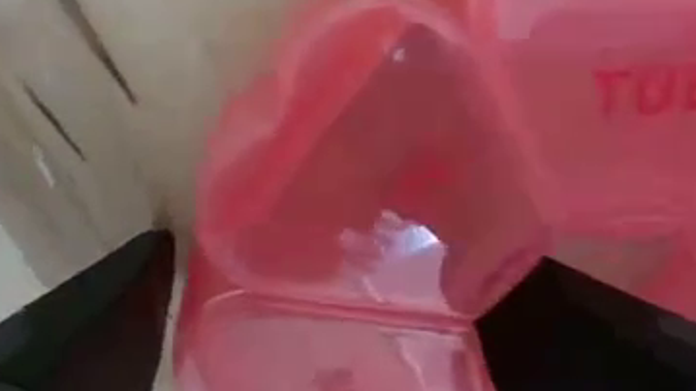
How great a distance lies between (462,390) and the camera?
0.10m

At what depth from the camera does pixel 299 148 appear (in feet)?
0.27

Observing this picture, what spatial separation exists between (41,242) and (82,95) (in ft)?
0.09

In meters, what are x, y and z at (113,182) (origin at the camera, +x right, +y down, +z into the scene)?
(-0.039, -0.002, 0.101)

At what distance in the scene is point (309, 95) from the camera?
0.268 feet

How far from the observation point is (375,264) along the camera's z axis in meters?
0.09

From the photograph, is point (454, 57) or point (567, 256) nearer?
point (454, 57)

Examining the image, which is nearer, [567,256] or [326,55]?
[326,55]

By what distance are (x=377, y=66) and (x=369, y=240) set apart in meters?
0.02

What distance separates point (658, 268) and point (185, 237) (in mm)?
76

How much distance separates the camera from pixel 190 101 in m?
0.10

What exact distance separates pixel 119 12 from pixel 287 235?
42 millimetres

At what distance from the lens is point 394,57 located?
80mm

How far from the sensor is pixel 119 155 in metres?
0.10

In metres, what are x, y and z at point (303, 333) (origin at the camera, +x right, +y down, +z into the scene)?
(-0.007, 0.020, 0.092)

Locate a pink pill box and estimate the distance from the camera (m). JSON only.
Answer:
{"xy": [444, 179], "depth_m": 0.087}

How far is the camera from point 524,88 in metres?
0.09
